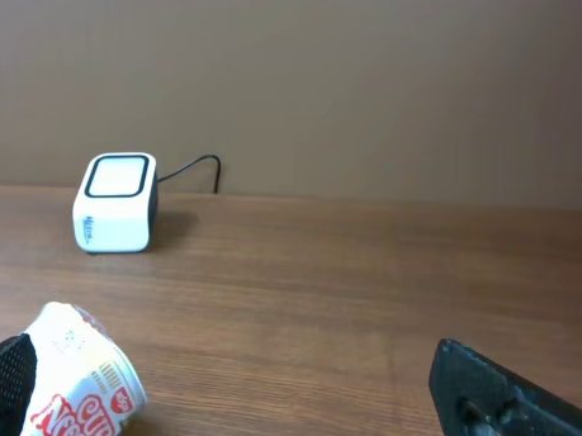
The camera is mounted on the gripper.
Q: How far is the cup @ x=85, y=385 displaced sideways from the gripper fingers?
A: 0.082 metres left
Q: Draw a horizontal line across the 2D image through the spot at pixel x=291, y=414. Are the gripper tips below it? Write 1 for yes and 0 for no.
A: 0
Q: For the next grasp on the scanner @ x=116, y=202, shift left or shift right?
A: Left
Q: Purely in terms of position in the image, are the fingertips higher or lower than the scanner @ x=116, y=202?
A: Lower
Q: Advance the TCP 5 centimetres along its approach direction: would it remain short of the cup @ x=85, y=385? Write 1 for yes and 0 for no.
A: 1
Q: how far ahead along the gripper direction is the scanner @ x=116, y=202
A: Approximately 0.366 metres
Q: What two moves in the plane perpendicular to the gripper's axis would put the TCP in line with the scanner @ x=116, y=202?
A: 0.139 metres left; 0.123 metres down
